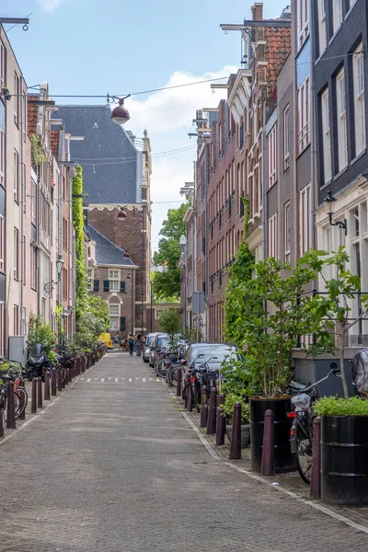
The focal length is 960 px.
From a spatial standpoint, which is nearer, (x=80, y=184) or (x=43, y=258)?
(x=43, y=258)

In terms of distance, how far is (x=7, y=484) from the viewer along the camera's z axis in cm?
1140

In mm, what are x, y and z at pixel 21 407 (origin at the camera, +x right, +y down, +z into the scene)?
(-3386, 2734, 20078)

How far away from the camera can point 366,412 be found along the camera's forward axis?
32.5 feet

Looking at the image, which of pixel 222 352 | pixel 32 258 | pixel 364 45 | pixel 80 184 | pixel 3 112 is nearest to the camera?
pixel 364 45

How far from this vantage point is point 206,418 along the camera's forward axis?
749 inches

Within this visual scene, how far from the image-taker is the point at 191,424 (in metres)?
19.7

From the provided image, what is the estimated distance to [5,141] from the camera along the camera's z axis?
34.1 meters

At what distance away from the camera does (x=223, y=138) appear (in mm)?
50594

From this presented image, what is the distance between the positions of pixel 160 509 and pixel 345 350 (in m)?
8.04

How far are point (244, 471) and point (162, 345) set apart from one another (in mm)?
36844

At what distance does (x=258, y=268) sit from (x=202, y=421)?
5952 millimetres

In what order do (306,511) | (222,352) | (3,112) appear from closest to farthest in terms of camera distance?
1. (306,511)
2. (222,352)
3. (3,112)

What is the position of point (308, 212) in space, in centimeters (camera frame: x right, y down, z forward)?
(316, -162, 2439)

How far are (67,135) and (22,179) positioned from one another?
77.6ft

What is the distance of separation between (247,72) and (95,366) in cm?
2190

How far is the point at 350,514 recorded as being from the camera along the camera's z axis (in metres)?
9.28

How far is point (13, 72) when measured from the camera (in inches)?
1423

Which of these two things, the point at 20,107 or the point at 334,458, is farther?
the point at 20,107

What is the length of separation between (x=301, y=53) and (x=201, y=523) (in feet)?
60.7

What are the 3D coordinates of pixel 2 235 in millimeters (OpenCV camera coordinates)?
(-6357, -1400, 33688)

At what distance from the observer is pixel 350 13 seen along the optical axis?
19.0m

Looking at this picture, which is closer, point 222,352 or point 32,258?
point 222,352
